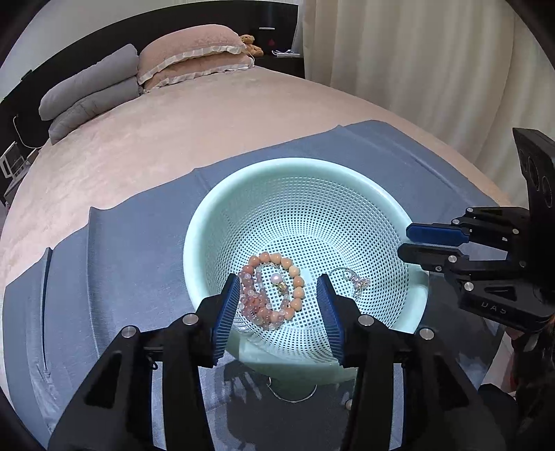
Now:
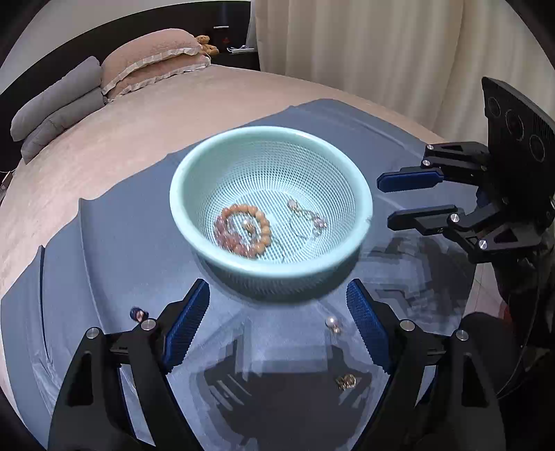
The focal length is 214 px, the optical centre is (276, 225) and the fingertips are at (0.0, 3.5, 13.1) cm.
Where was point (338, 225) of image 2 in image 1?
[381, 290]
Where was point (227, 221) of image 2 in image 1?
[254, 273]
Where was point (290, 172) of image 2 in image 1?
[332, 216]
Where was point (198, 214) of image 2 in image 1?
[221, 260]
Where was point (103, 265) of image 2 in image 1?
[106, 285]
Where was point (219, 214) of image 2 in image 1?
[246, 262]
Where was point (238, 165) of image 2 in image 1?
[273, 202]
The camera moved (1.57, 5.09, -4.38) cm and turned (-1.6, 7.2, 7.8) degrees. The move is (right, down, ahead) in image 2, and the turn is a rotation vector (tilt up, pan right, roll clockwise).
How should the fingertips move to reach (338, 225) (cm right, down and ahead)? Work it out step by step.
Same point in image 1: (381, 290)
Lens distortion: too large to triangulate
Depth ≈ 24.0 cm
Right of the camera = (x - centre x) · depth / focal length = (338 - 276) · 24.0 / 214 = 7.0 cm
Down from the camera = (y - centre y) · depth / focal length = (225 - 225) · 24.0 / 214 = 0.0 cm
From the fingertips = (right, down, depth) - fingertips = (7.0, 0.0, 24.0) - (0.0, 3.5, 13.1) = (7.0, -3.5, 10.9) cm
Between the fingers? no
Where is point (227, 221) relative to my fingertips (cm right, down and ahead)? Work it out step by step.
Same point in image 1: (254, 273)
Lens distortion: small
Without the rotation = (254, 273) rotated by (1.6, -7.2, -7.8) degrees = (233, 272)
Parallax in y = 272 - 221 = 51 px
Pixels from centre = 272 - 225 = 47 px
Depth = (focal length · move down - pixels from centre · move ahead) / parallax = (214 · 5.09 - 47 · (-4.38)) / 51 = (1089.26 - (-205.86)) / 51 = 1295.12 / 51 = 25.4 cm
Right of the camera = (x - centre x) · depth / focal length = (227 - 276) · 25.4 / 214 = -5.8 cm
Down from the camera = (y - centre y) · depth / focal length = (221 - 225) · 25.4 / 214 = -0.5 cm
From the fingertips = (right, down, depth) - fingertips = (-5.8, -0.5, 25.4) - (0.0, 3.5, 13.1) = (-5.8, -4.0, 12.3) cm
Between the fingers? no
